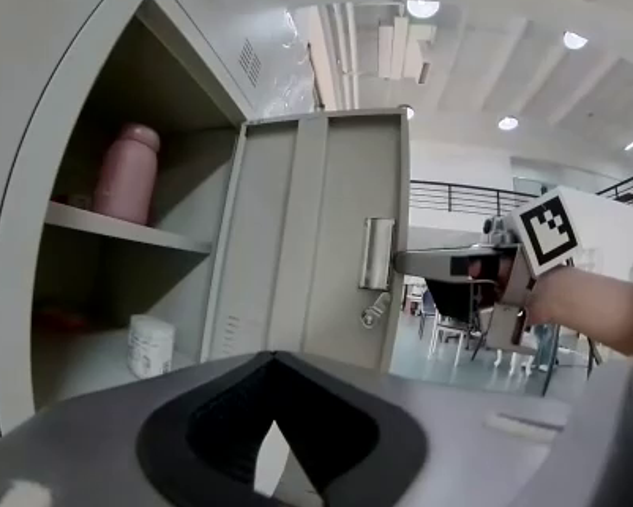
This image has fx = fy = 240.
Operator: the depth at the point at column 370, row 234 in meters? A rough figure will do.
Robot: The depth of the point at column 370, row 234 is 0.30 metres.
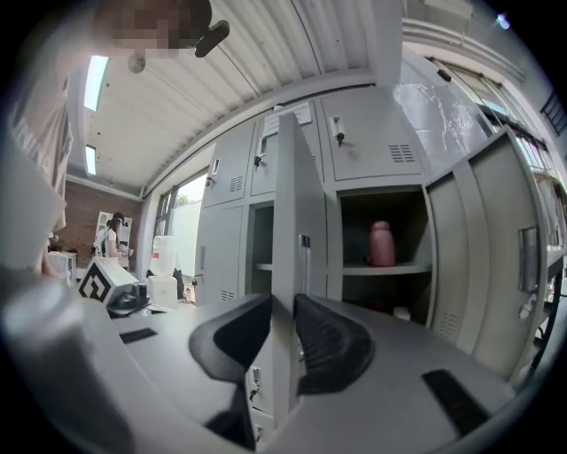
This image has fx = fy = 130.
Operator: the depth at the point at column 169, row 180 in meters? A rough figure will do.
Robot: The depth of the point at column 169, row 180 is 2.25 metres.
